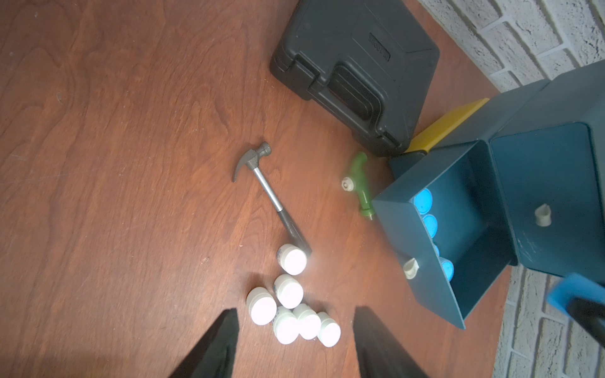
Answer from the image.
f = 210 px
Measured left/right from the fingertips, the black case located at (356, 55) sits 7.7 centimeters to the right.
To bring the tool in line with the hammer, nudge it left.
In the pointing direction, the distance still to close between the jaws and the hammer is 20.9 centimeters.
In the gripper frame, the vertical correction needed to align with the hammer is 0.4 centimeters up.
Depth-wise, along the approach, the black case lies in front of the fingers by 26.7 centimeters.
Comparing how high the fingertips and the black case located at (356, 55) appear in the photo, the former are lower.
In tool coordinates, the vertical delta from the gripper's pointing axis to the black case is 11.5 centimeters up.
